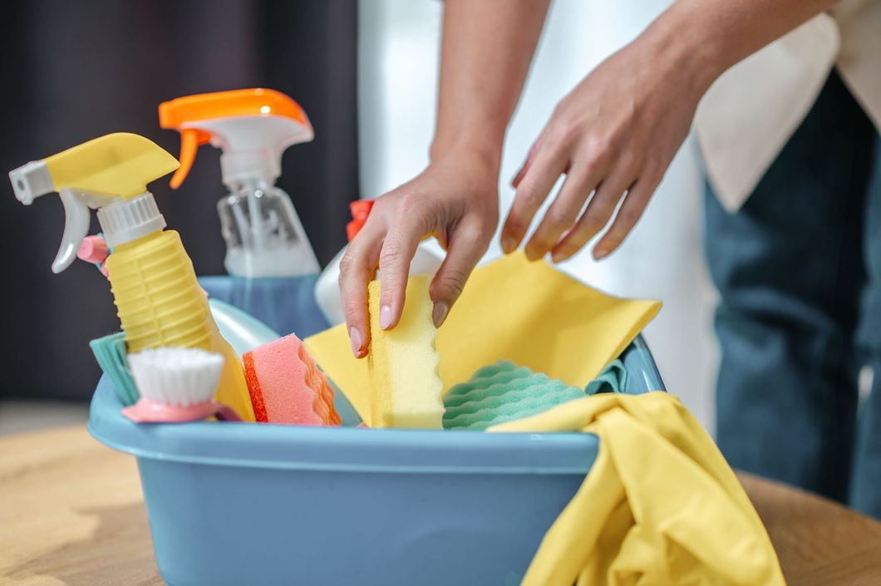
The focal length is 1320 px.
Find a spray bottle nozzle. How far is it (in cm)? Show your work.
Location: (95, 184)
Opposite edges: (27, 204), (173, 157)
Apparent size = √((173 − 27)² + (204 − 157)²) = 153 px
Physical size ≈ 8.4 cm
Depth = focal length × physical size / apparent size = 1320 × 8.4 / 153 = 72.5 cm
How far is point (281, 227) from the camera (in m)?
1.119
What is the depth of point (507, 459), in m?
0.678
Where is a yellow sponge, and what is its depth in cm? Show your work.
Location: (406, 364)
Opposite edges: (407, 425), (410, 278)
Apparent size = √((410 − 407)² + (425 − 278)²) = 147 px
Physical size ≈ 8.7 cm
Depth = focal length × physical size / apparent size = 1320 × 8.7 / 147 = 78.1 cm
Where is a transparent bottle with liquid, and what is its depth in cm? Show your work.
Location: (248, 174)
Opposite edges: (219, 91), (283, 275)
Apparent size = √((283 − 219)² + (275 − 91)²) = 195 px
Physical size ≈ 15.9 cm
Depth = focal length × physical size / apparent size = 1320 × 15.9 / 195 = 107.6 cm
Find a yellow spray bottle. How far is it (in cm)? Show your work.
Location: (135, 247)
Opposite edges: (70, 149), (247, 419)
Apparent size = √((247 − 70)² + (419 − 149)²) = 323 px
Physical size ≈ 17.7 cm
Depth = focal length × physical size / apparent size = 1320 × 17.7 / 323 = 72.3 cm
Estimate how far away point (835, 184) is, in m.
1.301
